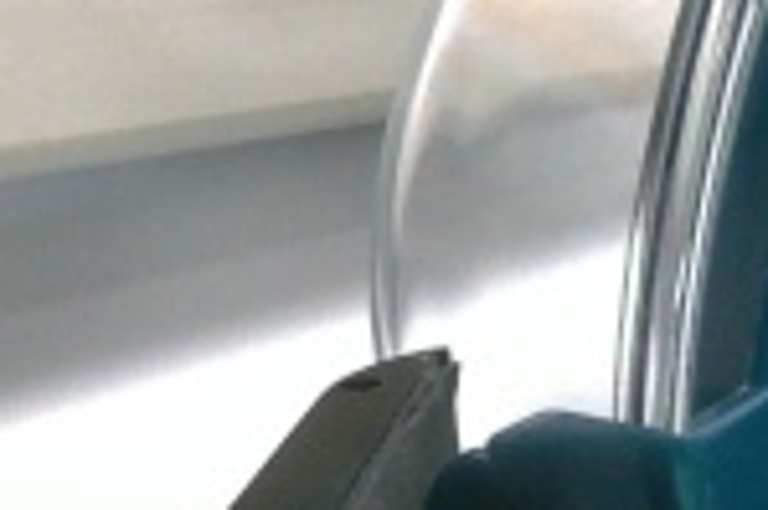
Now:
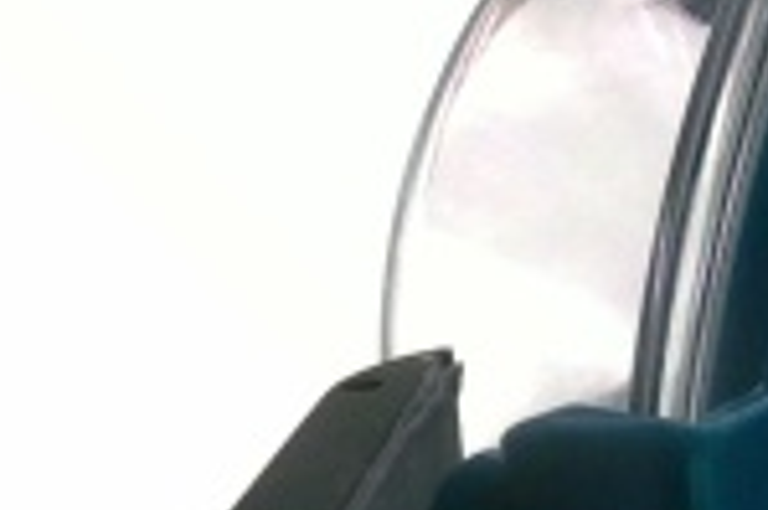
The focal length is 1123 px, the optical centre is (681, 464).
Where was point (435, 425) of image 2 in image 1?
on the gripper
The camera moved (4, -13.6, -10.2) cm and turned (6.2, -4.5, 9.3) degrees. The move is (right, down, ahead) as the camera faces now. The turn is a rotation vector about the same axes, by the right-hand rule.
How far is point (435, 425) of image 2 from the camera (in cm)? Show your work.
Match in image 1: it moves with the camera, so can't triangulate
Estimated depth ≈ 9.8 cm
